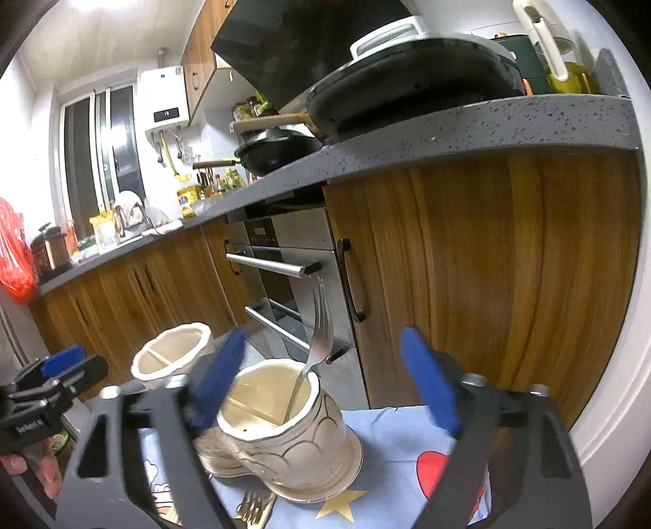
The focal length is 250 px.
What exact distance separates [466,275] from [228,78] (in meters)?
1.479

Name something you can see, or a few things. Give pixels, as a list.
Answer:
- fork (321, 337)

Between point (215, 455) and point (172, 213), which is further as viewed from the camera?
point (172, 213)

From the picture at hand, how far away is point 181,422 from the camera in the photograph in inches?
2.08

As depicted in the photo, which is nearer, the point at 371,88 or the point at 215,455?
the point at 215,455

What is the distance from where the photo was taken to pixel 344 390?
60.9 cm

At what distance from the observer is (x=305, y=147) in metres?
0.921

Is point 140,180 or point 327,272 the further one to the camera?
point 140,180

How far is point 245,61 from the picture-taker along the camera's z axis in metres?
0.877

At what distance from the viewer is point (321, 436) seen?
0.456 ft

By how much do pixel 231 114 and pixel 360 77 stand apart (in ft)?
5.727

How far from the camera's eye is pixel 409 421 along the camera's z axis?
21.3cm

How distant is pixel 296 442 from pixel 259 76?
4.517 ft

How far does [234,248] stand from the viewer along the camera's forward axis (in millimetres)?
888

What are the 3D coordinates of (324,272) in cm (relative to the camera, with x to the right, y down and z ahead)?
(0.3, 1.2, 48.2)

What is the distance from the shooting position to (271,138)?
86.4 cm

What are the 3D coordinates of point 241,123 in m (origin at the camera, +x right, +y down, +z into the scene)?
(-0.196, -0.347, 0.514)

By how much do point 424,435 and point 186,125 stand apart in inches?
83.48
